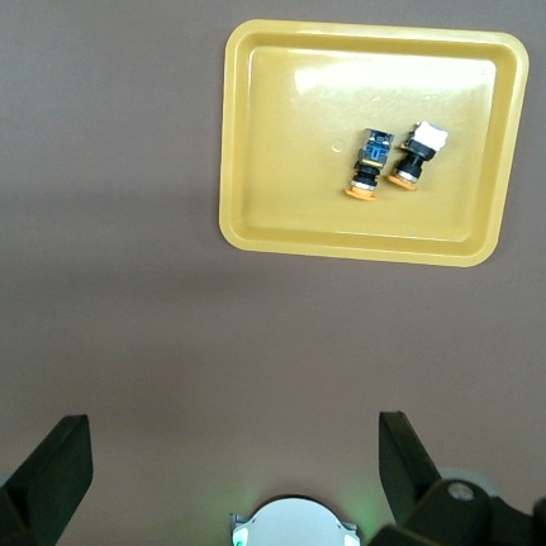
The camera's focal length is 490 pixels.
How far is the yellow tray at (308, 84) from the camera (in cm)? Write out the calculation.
True size ≈ 33.1 cm
Opposite edges: (224, 135), (512, 151)
Apparent size = sqrt((512 - 224)^2 + (151 - 135)^2) = 288 px
Distance = focal length * true size / apparent size = 490 * 33.1 / 288 = 56.3 cm
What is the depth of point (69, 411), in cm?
70.7
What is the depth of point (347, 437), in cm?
68.5
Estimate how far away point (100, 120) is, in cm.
60.3
